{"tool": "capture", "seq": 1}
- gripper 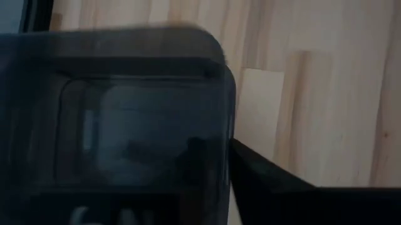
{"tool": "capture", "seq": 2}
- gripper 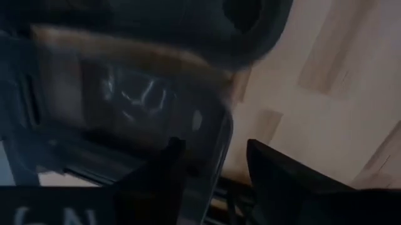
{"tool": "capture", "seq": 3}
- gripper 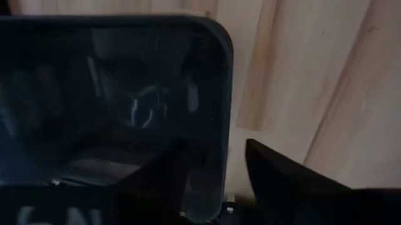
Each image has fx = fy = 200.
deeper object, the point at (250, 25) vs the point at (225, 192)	The point at (225, 192).
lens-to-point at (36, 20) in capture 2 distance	0.181 m.
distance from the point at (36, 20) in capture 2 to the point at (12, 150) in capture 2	0.146 m.
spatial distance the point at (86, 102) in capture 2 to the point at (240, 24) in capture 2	0.169 m.
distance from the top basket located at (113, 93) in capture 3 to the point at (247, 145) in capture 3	0.166 m.
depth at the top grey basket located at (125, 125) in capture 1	0.205 m.
